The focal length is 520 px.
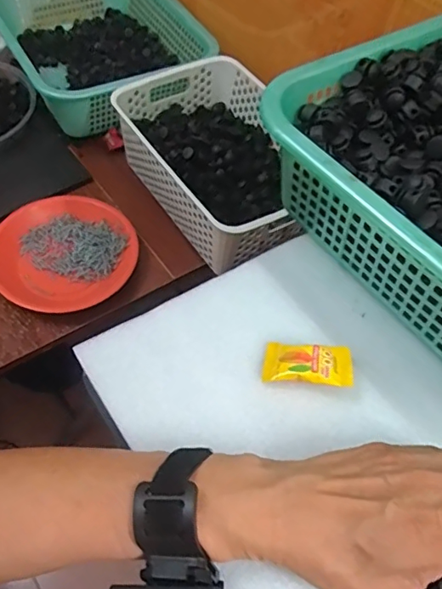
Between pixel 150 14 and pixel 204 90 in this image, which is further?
pixel 150 14

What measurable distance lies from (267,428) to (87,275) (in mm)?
413

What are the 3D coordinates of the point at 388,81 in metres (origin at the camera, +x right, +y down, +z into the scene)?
(0.133, -0.171, 0.454)

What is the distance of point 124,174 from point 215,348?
549 mm

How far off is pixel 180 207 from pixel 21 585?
815 mm

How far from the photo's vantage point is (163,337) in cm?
39.4

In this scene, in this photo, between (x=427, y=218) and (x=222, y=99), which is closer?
(x=427, y=218)

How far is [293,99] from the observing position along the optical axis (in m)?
0.44

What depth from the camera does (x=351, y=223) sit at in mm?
397

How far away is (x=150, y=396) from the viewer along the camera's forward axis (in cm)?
36.9

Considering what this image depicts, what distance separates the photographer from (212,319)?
407mm

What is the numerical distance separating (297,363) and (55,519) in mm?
189

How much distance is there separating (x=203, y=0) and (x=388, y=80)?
2.363 feet

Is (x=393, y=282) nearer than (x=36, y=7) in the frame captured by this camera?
Yes

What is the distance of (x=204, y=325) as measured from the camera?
0.40 meters

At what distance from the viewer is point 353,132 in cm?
45.7

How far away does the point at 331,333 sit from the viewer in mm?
412

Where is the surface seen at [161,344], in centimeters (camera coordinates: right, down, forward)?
(-4.5, 3.9, 39.1)

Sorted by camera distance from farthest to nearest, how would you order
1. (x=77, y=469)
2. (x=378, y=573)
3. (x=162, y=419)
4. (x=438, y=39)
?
(x=438, y=39), (x=162, y=419), (x=77, y=469), (x=378, y=573)

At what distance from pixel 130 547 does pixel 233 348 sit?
162 millimetres

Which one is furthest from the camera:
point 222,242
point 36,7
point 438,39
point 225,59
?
point 36,7

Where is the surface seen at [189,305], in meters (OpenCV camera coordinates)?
(-0.026, 0.010, 0.413)

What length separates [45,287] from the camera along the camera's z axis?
67.9 centimetres
